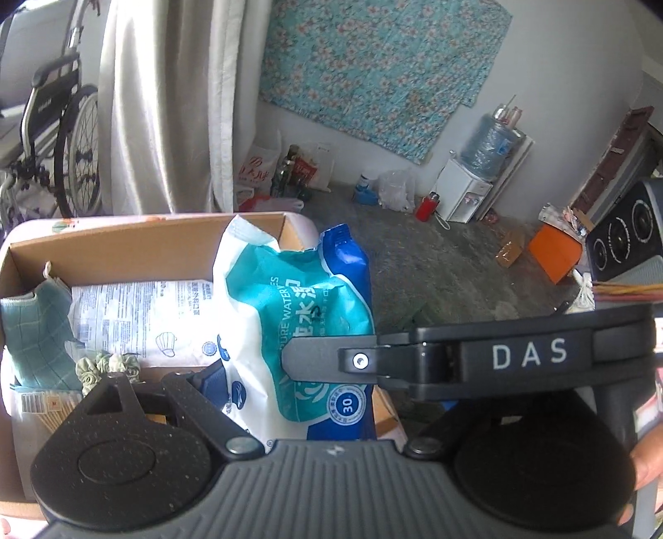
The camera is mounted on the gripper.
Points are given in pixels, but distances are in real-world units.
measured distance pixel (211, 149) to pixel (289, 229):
19 inches
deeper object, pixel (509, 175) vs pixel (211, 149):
pixel (509, 175)
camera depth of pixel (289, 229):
15 inches
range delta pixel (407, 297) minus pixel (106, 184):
17 inches
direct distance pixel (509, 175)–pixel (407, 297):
55 inches
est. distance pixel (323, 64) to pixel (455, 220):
52 inches
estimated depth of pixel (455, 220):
77 inches
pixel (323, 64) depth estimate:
45 inches
